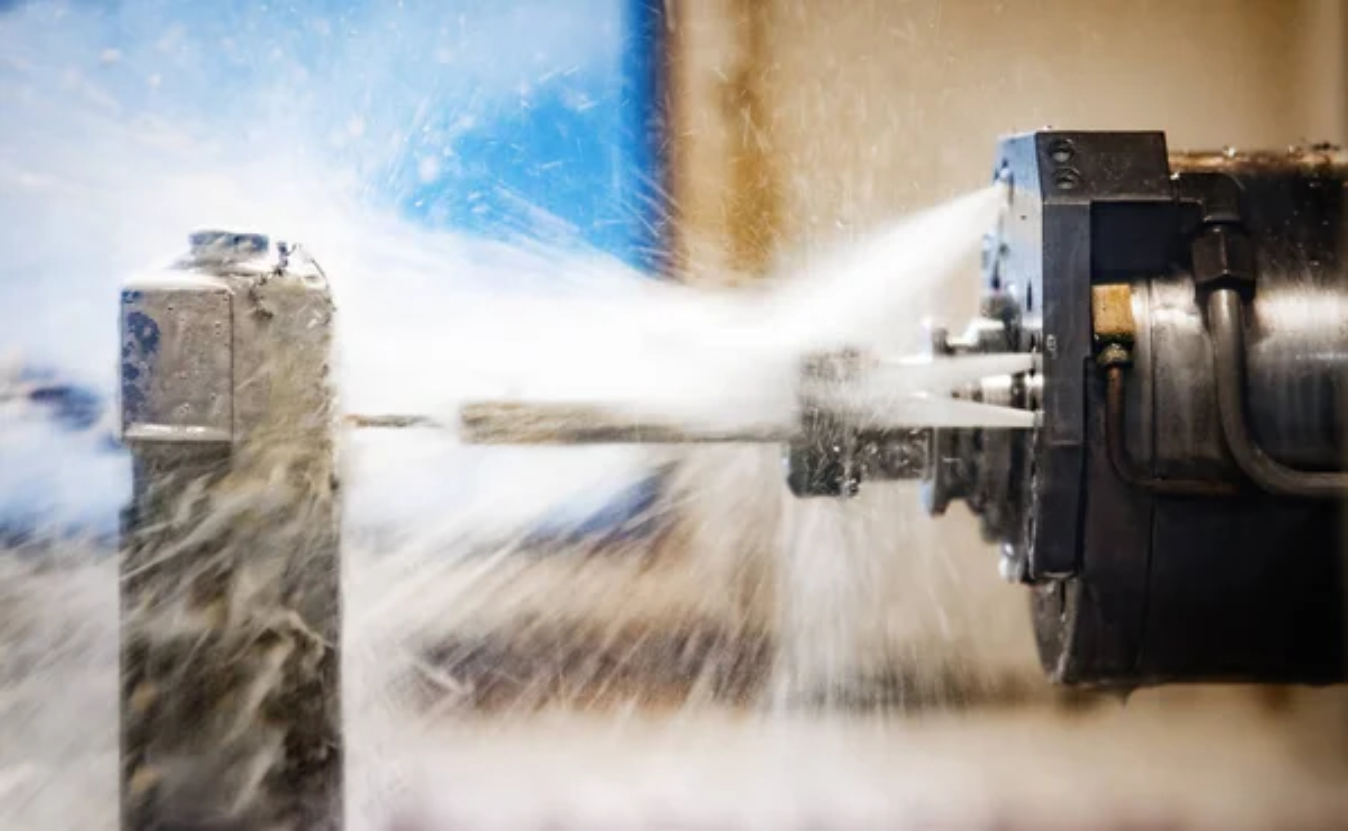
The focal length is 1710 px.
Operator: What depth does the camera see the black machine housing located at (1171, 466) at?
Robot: Maybe 0.775 metres.
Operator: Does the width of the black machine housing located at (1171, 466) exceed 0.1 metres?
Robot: yep
